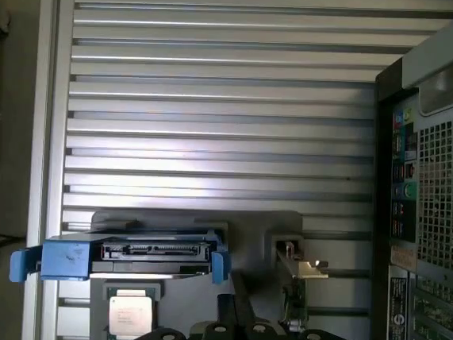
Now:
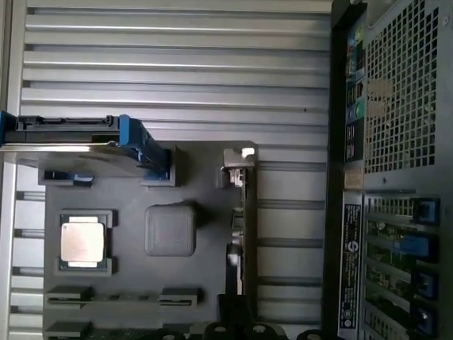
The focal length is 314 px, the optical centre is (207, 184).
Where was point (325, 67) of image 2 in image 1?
[369, 136]
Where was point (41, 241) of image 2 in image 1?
[86, 310]
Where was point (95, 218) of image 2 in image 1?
[143, 292]
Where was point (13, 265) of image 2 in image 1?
[57, 335]
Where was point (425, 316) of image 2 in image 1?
out of view
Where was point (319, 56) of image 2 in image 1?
[363, 125]
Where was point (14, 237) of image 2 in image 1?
[59, 306]
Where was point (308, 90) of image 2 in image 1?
[351, 159]
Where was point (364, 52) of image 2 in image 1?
[415, 135]
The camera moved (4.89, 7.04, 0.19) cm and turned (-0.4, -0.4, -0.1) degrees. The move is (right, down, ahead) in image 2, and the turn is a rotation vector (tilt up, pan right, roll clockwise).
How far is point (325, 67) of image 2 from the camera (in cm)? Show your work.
Match in image 1: (369, 136)
Lens distortion: small
Corrected for the turn = (369, 136) rotated by (0.4, 0.4, 0.1) degrees = (372, 134)
Parallax in y = 134 - 67 = 67 px
Pixels from centre = 134 - 184 = -50 px
Depth = (focal length * move down - pixels from centre * move ahead) / parallax = (314 * 7.04 - (-50) * 0.19) / 67 = (2210.56 - (-9.5)) / 67 = 2220.06 / 67 = 33.1 cm
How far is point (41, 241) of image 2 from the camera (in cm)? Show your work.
Match in image 1: (86, 310)
Lens distortion: small
Corrected for the turn = (86, 310) rotated by (0.4, 0.4, 0.1) degrees = (89, 307)
Parallax in y = 307 - 241 = 66 px
Pixels from centre = 307 - 184 = 123 px
Depth = (focal length * move down - pixels from centre * move ahead) / parallax = (314 * 7.04 - 123 * 0.19) / 66 = (2210.56 - 23.37) / 66 = 2187.19 / 66 = 33.1 cm
